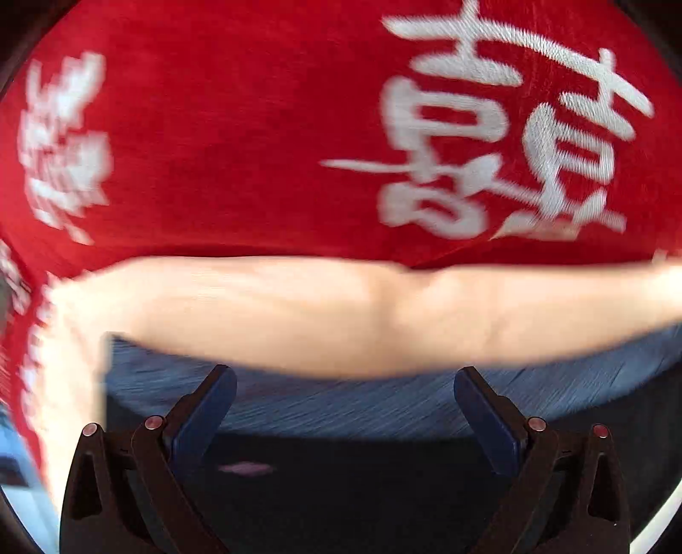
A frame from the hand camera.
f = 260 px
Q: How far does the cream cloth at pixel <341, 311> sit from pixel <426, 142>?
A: ~9.5 centimetres
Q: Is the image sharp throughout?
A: No, parts are motion-blurred.
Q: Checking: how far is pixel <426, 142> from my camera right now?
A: ~9.5 centimetres
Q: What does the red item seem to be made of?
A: It seems to be made of soft, velvety fabric.
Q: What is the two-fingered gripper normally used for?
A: It is used for grasping and holding objects.
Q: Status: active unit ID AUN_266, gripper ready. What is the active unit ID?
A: The active unit ID is AUN_266.
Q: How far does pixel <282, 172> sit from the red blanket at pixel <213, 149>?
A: ~3.4 centimetres
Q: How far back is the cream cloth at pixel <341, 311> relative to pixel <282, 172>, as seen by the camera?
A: ~3.3 centimetres
